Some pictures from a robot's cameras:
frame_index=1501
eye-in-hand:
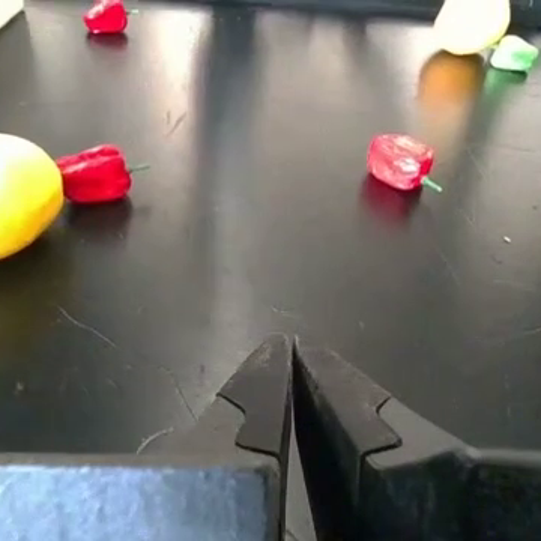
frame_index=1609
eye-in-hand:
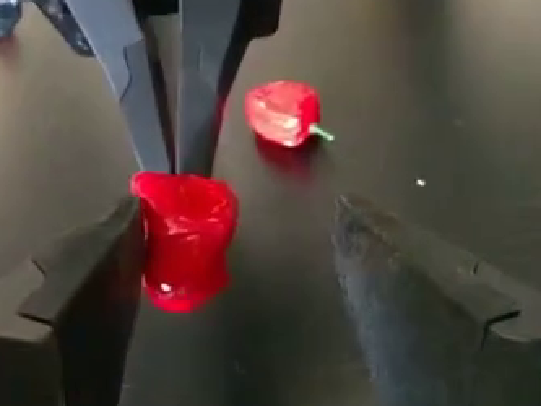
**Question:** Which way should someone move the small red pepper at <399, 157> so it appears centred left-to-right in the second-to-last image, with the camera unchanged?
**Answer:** Left.

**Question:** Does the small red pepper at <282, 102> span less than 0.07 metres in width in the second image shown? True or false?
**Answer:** True.

